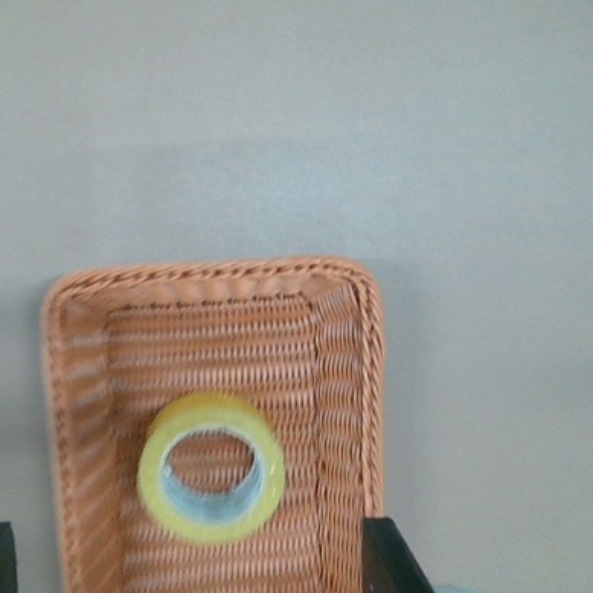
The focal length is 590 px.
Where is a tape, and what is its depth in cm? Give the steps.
Location: (198, 517)
Opposite edges: (143, 449), (282, 488)
Span in pixels = sqrt((282 - 143)^2 + (488 - 449)^2) = 144 px
True span: about 11.0 cm
Depth = focal length * true span / span in pixels = 590 * 11.0 / 144 = 45.1 cm
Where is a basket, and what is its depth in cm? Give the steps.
Location: (279, 334)
Opposite edges: (54, 467), (380, 467)
Span in pixels = 380 - 54 = 326 px
True span: about 24.5 cm
Depth = focal length * true span / span in pixels = 590 * 24.5 / 326 = 44.3 cm
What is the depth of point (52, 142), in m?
0.466
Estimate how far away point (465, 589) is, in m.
0.520
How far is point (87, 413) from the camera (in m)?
0.467
